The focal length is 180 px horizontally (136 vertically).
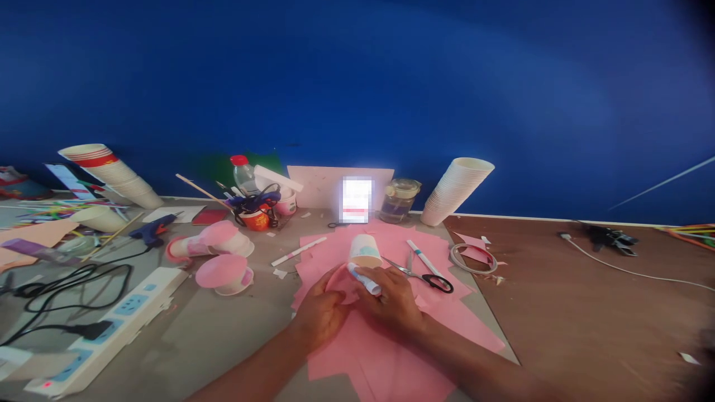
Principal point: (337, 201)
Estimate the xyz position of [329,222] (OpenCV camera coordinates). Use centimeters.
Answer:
(-2.3, 7.8, 49.3)

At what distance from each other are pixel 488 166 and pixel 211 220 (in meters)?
0.682

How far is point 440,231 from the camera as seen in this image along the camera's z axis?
1.534ft

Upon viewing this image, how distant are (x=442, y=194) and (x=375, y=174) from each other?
0.517 feet

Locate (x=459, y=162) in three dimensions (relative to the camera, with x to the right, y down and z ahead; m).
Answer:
(0.238, -0.100, 0.347)

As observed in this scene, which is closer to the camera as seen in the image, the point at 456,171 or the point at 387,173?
the point at 456,171

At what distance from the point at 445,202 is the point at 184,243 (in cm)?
57.8

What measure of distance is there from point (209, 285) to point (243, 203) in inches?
7.82

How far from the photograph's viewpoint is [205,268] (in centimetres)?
30.5

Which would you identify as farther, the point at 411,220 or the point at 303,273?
the point at 411,220

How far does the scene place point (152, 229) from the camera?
1.519 ft

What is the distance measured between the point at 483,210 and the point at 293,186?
48.37 inches

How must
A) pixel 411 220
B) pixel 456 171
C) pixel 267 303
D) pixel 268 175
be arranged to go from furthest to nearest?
pixel 411 220 > pixel 268 175 > pixel 456 171 > pixel 267 303

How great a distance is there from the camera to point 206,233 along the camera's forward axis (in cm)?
34.6

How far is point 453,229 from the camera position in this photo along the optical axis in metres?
0.473

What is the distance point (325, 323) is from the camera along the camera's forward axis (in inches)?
9.41

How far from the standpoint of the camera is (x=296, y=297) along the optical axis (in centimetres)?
32.4

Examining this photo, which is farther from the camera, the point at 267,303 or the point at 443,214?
the point at 443,214

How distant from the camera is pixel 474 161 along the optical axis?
0.338 metres

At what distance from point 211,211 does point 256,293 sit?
1.164 ft

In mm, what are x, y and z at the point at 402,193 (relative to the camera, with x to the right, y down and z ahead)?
(142, -23, 393)

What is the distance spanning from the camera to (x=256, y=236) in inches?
17.94

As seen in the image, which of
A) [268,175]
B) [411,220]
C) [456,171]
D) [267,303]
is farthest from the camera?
[411,220]
